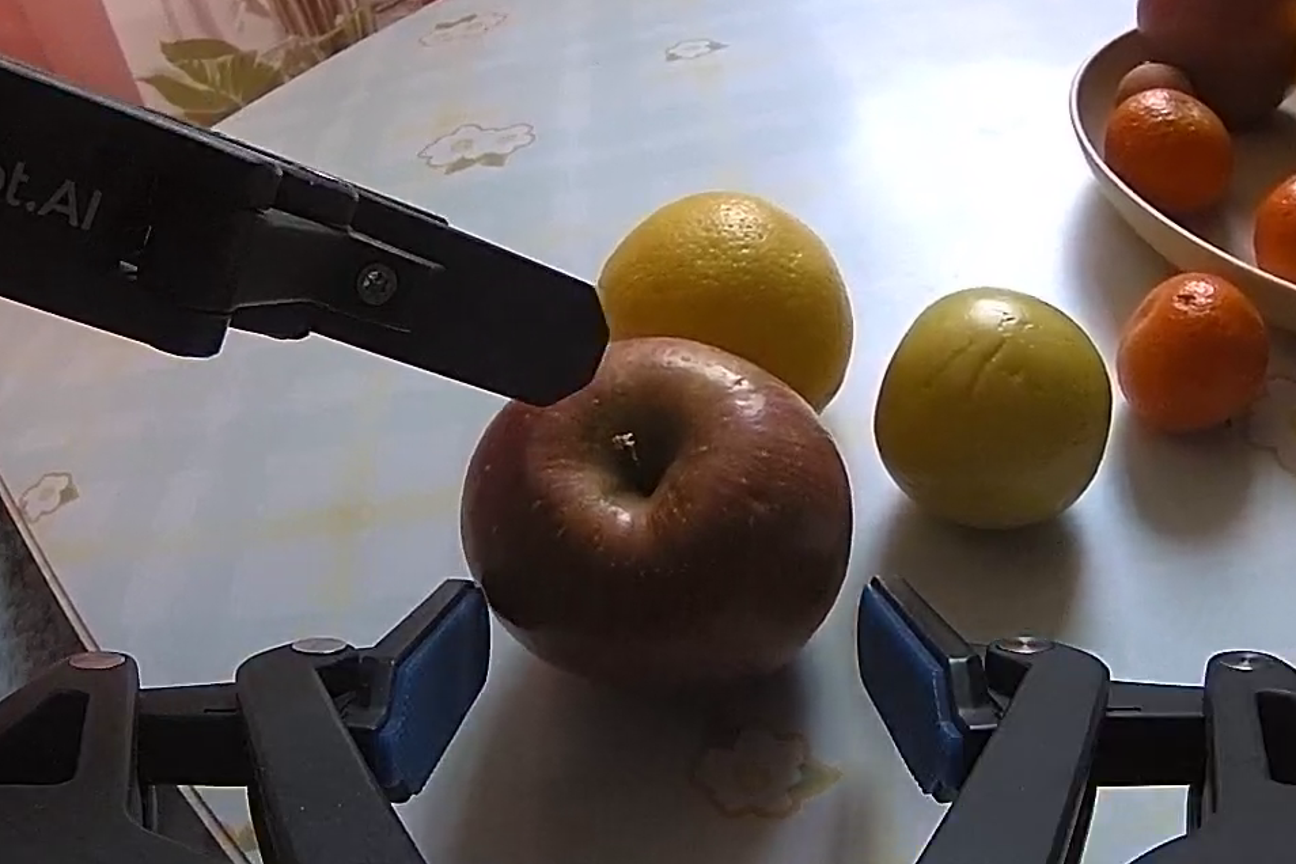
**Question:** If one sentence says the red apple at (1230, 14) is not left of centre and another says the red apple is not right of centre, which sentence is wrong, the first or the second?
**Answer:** the second

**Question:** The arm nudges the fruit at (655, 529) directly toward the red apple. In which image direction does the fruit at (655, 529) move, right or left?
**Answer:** right

